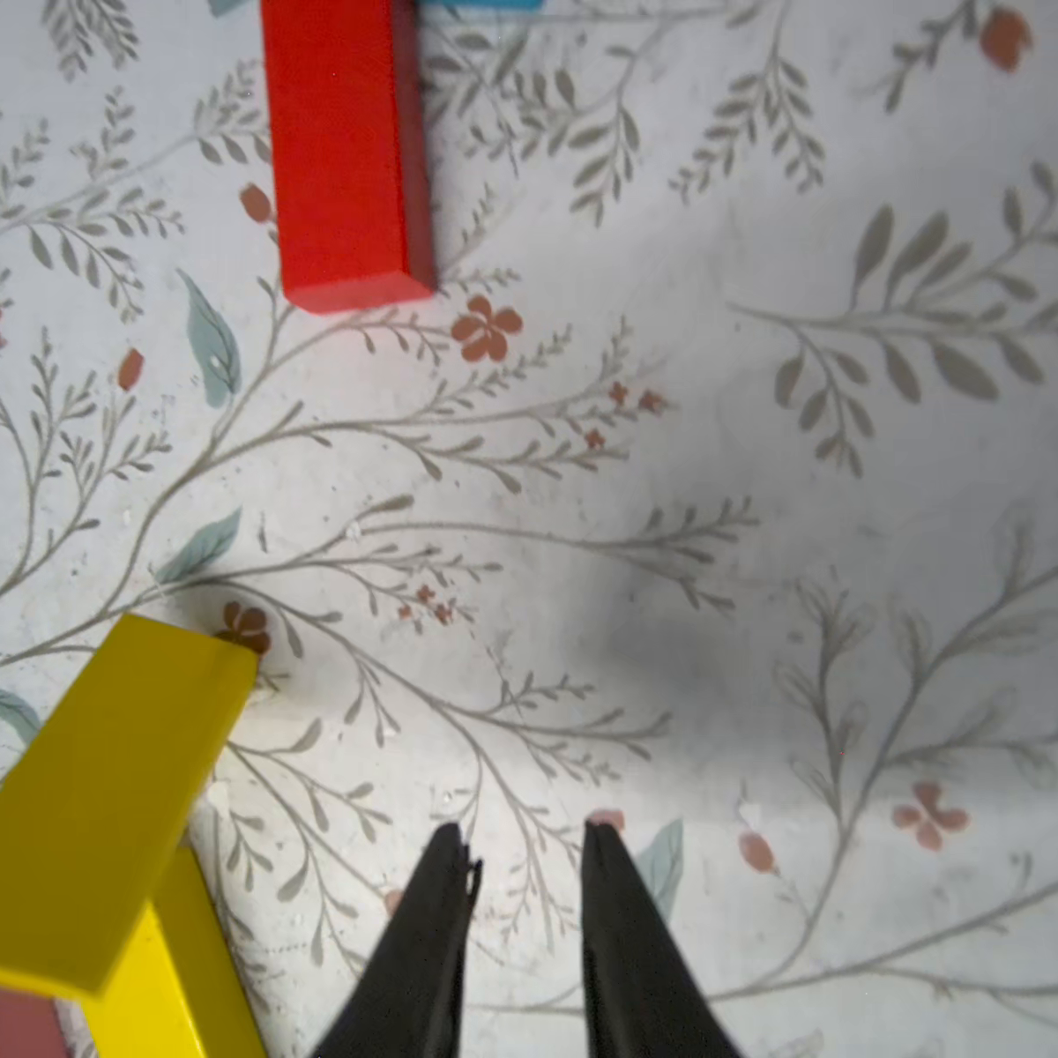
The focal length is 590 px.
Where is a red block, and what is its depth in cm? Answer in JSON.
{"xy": [353, 192], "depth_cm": 12.0}
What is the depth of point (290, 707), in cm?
14.4
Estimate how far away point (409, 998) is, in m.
0.06
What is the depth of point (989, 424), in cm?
11.2
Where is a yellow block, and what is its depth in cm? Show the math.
Location: (40, 894)
Opposite edges: (12, 769), (173, 852)
Apparent span = sqrt((173 - 12)^2 + (852 - 769)^2) = 181 px
True span ≈ 3.2 cm
Distance = focal length * true span / apparent span = 590 * 3.2 / 181 = 10.4 cm
